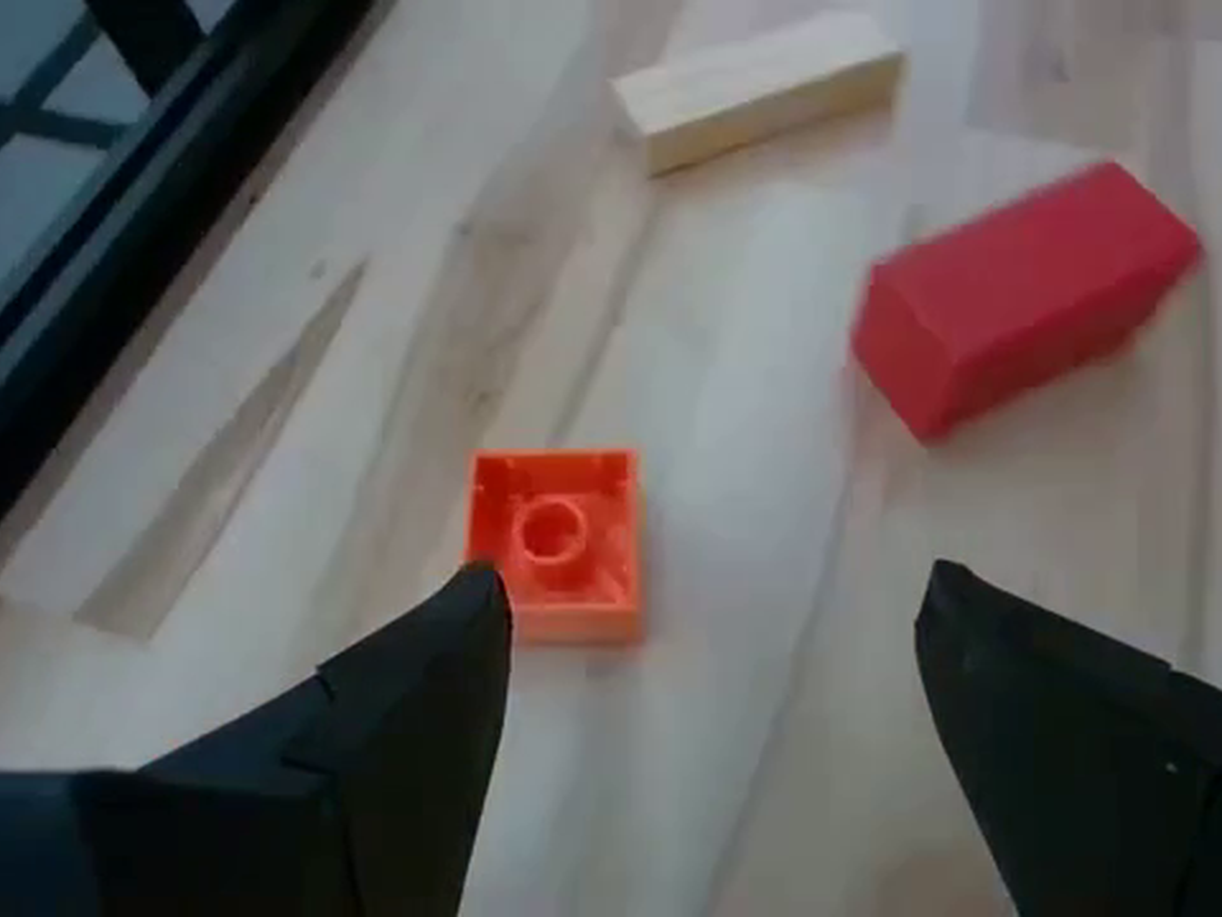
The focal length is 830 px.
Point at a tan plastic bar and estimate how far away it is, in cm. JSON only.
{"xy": [754, 90], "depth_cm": 21.3}
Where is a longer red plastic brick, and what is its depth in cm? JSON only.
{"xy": [1027, 294], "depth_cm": 16.0}
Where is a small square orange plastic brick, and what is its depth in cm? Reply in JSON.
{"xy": [556, 538], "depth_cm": 15.7}
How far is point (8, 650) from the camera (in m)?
0.17
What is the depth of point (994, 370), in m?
0.16
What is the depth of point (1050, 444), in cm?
17.7
